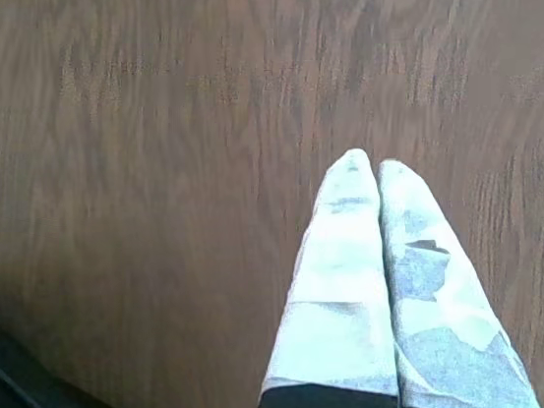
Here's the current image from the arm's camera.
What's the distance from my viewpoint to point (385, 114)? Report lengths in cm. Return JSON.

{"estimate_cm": 57.0}

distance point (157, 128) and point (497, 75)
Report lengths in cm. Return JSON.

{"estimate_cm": 31.0}

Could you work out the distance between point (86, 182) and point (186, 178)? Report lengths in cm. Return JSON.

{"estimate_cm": 9.2}

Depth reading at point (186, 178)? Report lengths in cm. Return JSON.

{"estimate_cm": 58.7}

